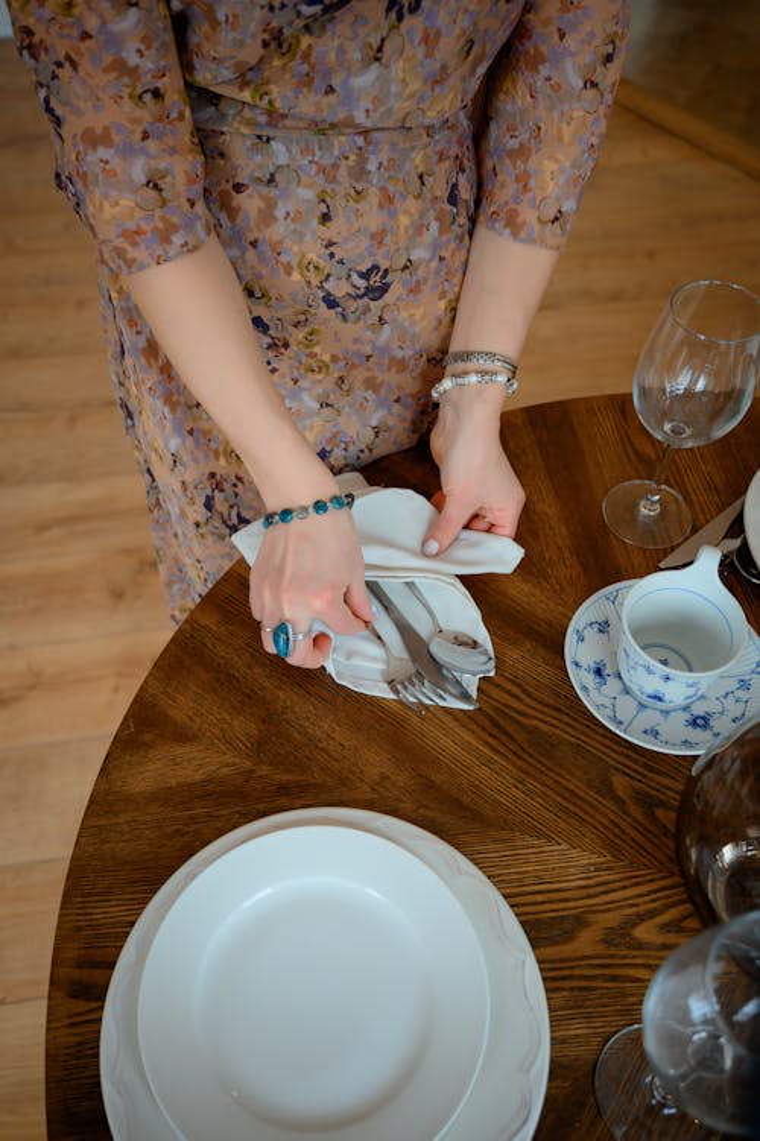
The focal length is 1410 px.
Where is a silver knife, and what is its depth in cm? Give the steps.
Pixel: (421, 649)
Edge pixels: (367, 581), (470, 708)
Span in the image = sqrt((470 - 367)**2 + (708 - 581)**2) = 164 px
Actual span ~ 12.2 cm
Distance = focal length * actual span / span in the image = 1410 * 12.2 / 164 = 104.9 cm
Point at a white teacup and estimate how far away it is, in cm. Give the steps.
Pixel: (680, 634)
Edge pixels: (646, 704), (718, 550)
Span in the image = sqrt((718 - 646)**2 + (704 - 550)**2) = 170 px
Actual span ~ 12.1 cm
Distance = focal length * actual span / span in the image = 1410 * 12.1 / 170 = 100.4 cm
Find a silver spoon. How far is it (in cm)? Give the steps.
Pixel: (456, 644)
Edge pixels: (408, 584), (484, 673)
Span in the image = sqrt((484 - 408)**2 + (673 - 584)**2) = 117 px
Actual span ~ 8.7 cm
Distance = focal length * actual span / span in the image = 1410 * 8.7 / 117 = 104.8 cm
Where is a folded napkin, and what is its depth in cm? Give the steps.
Pixel: (406, 564)
Edge pixels: (315, 625), (509, 540)
Span in the image = sqrt((509 - 315)**2 + (625 - 540)**2) = 212 px
Actual span ~ 16.3 cm
Distance = focal length * actual span / span in the image = 1410 * 16.3 / 212 = 108.4 cm
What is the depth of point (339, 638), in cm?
105.2
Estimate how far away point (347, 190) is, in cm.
110.9
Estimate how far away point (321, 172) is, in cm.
109.2
